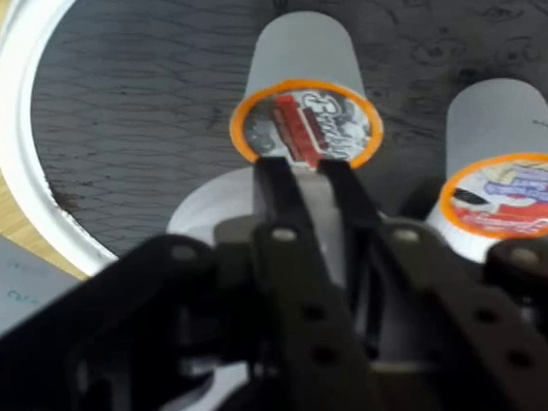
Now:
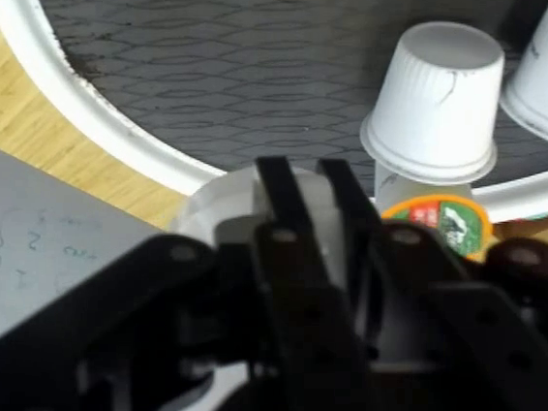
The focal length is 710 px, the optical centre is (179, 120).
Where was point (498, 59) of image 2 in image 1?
hidden
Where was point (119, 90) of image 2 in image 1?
[93, 221]
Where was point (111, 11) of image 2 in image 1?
[94, 167]
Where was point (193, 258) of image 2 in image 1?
on the gripper
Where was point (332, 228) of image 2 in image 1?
on the gripper
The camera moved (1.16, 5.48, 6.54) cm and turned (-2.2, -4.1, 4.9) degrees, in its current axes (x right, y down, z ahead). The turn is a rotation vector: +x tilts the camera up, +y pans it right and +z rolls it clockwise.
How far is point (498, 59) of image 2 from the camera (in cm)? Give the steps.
Match in image 1: hidden, so can't triangulate
Estimated depth ≈ 24.7 cm
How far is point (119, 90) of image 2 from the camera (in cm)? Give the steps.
Match in image 1: (93, 221)
Lens distortion: small
Without the rotation = (93, 221) rotated by (2.2, 4.1, -4.9) degrees = (152, 198)
Shift in y = 198 - 90 = 108 px
Pixels from centre = 198 - 120 = 78 px
Depth = (focal length × move down - pixels from centre × move ahead) / shift = (710 × 5.48 - 78 × 6.54) / 108 = (3890.8 - 510.12) / 108 = 3380.68 / 108 = 31.3 cm
